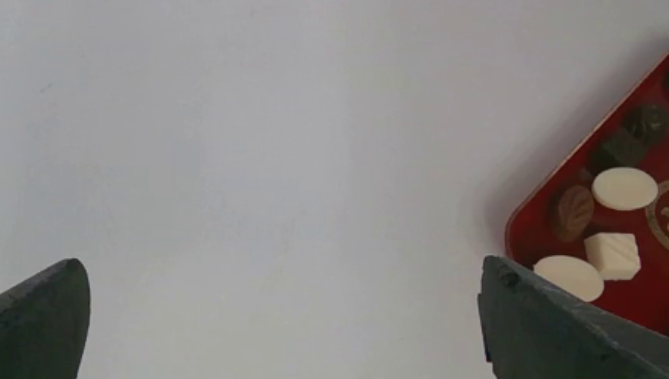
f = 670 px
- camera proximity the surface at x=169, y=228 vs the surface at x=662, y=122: the surface at x=169, y=228
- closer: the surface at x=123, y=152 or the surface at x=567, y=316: the surface at x=567, y=316
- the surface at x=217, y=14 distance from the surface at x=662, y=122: 0.308 m
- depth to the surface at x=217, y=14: 0.459 m
